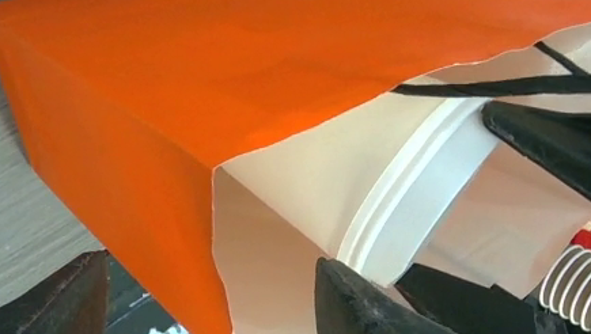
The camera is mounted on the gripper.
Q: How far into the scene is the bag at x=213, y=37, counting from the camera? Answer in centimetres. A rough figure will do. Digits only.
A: 26
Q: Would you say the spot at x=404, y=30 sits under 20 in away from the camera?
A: Yes
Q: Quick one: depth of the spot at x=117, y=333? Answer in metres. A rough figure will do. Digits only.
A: 0.48
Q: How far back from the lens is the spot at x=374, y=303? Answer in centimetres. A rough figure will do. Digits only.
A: 11
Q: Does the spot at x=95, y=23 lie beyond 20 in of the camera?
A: No
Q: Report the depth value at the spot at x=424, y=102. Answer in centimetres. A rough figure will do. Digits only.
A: 21
